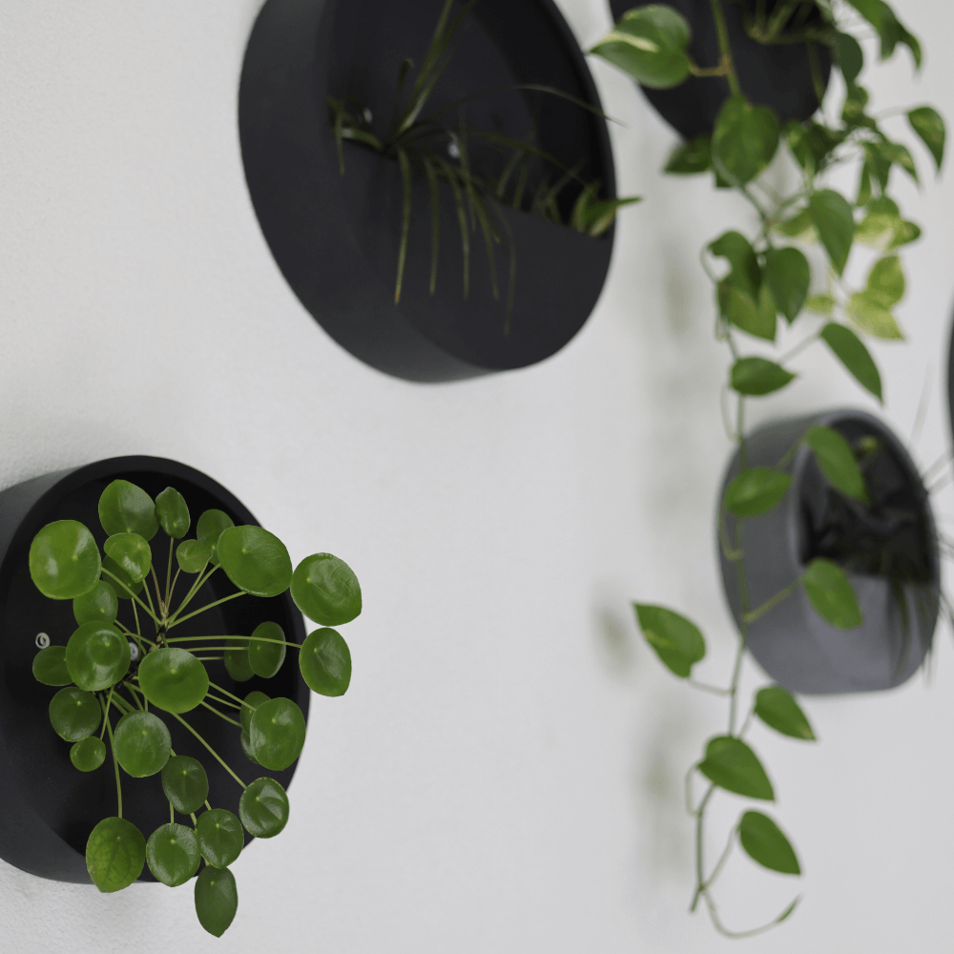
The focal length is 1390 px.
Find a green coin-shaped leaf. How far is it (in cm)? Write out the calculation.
Location: (64, 560)
Edge pixels: (64, 520), (64, 598)
Size in the image = 598 - 520 = 78 px
True size: about 3.4 cm
Distance = focal length * true size / size in the image = 1390 * 3.4 / 78 = 60.6 cm
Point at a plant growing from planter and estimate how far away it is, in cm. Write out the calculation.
Location: (181, 678)
Edge pixels: (170, 487), (208, 930)
Size in the image = sqrt((208 - 170)^2 + (930 - 487)^2) = 445 px
True size: about 20.5 cm
Distance = focal length * true size / size in the image = 1390 * 20.5 / 445 = 64.0 cm
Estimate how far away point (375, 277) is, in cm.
80.4
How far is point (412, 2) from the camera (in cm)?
90.8
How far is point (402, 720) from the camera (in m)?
0.88
